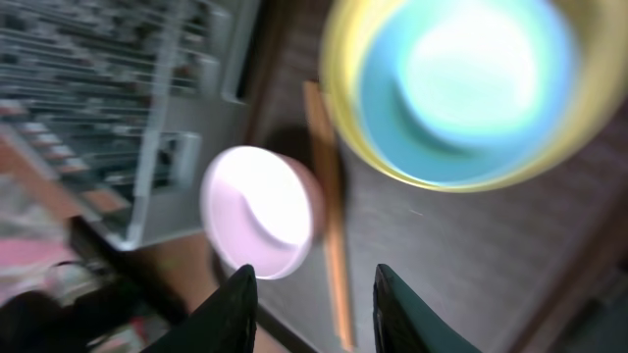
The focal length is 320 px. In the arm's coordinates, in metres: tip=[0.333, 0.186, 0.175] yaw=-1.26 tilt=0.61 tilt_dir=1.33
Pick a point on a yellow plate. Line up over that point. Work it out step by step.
Yellow plate: at (596, 18)
Where the gripper would land: (429, 196)
Error right in the image ~ 0.088 m
Error up in the image ~ 0.116 m
Image right, in the arm's axes = (cos(yaw), sin(yaw)) = (cos(-1.26), sin(-1.26)) = (0.306, -0.952)
Image up, in the arm's axes = (-sin(yaw), cos(yaw)) = (0.952, 0.306)
Move = error right * image right + error up * image up = 0.088 * (0.306, -0.952) + 0.116 * (0.952, 0.306) = (0.137, -0.048) m
Goal = tip + move = (0.333, 0.186) + (0.137, -0.048) = (0.470, 0.138) m
Length of the move = sqrt(0.137**2 + (-0.048)**2) = 0.145 m
Already lined up (within 0.02 m)? 0.145 >= 0.02, so no
